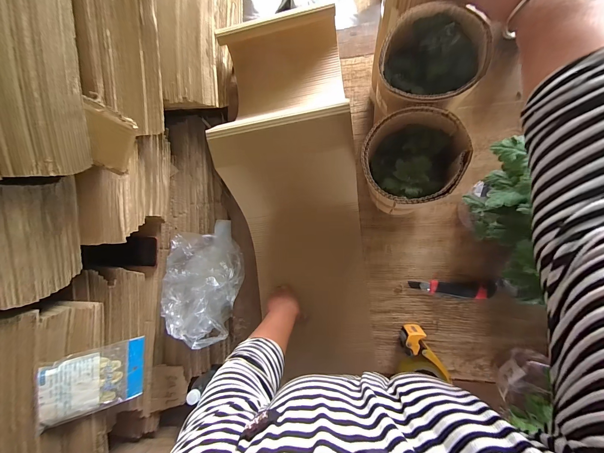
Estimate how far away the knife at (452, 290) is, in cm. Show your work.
Edge pixels: (408, 287), (497, 288)
Physical size across the line of sight ≈ 20.7 cm
Apparent size = √((497 - 408)² + (288 - 287)²) = 89 px
Focal length ≈ 260 px
Distance = focal length · physical size / apparent size = 260 · 20.7 / 89 = 60.5 cm
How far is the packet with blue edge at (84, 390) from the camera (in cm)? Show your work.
Edge pixels: (36, 400), (144, 361)
Physical size across the line of sight ≈ 23.7 cm
Apparent size = √((144 - 36)² + (400 - 361)²) = 115 px
Distance = focal length · physical size / apparent size = 260 · 23.7 / 115 = 53.6 cm
